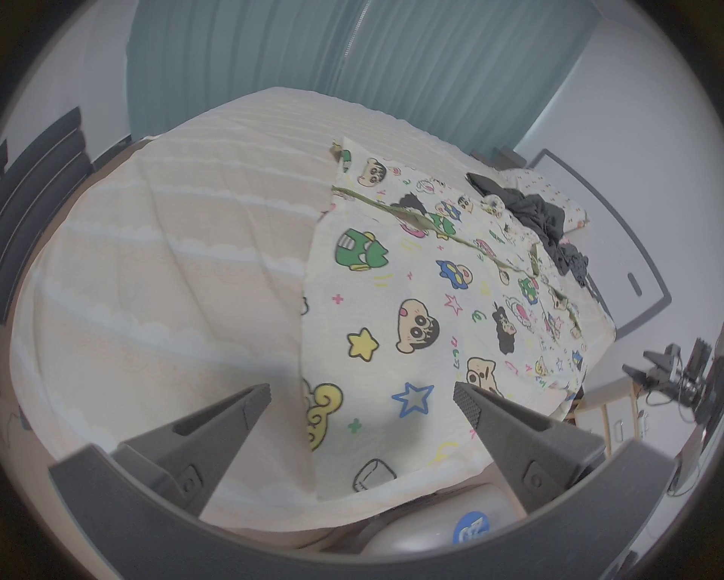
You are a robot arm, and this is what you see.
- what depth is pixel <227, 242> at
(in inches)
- Its depth is about 5in.
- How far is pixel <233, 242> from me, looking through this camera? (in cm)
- 14cm.
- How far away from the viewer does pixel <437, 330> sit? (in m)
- It's roughly 0.16m from the lens.
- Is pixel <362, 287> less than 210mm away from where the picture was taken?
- Yes
